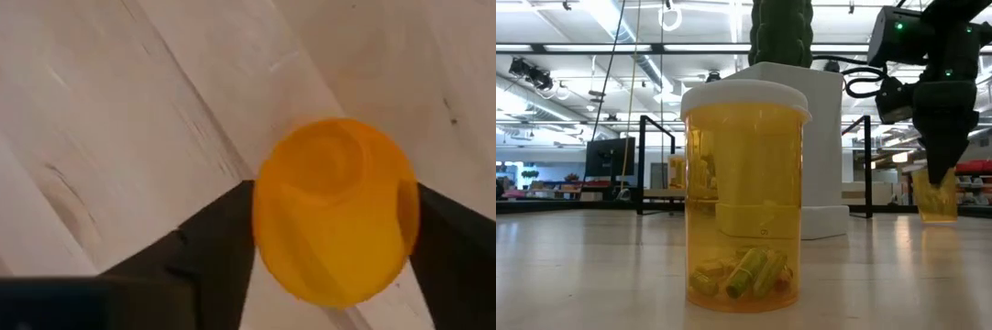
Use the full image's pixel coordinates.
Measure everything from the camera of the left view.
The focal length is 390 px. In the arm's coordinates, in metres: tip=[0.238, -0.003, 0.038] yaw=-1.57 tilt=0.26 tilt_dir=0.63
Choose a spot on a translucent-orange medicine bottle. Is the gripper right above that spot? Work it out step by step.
Translucent-orange medicine bottle: pixel (335, 210)
Going straight down, the gripper lands at: (332, 194)
Error right in the image ≈ 0.002 m
Error up in the image ≈ 0.002 m
Image right, in the arm's axes = (cos(yaw), sin(yaw)) = (cos(-1.57), sin(-1.57)) = (0.001, -1.000)
Image up, in the arm's axes = (-sin(yaw), cos(yaw)) = (1.000, 0.001)
Move = error right * image right + error up * image up = 0.002 * (0.001, -1.000) + 0.002 * (1.000, 0.001) = (0.002, -0.002) m
Goal = tip + move = (0.238, -0.003) + (0.002, -0.002) = (0.240, -0.005) m
Distance to move = sqrt(0.002^2 + (-0.002)^2) = 0.003 m
Lined up (within 0.02 m)? 0.003 < 0.02, so yes
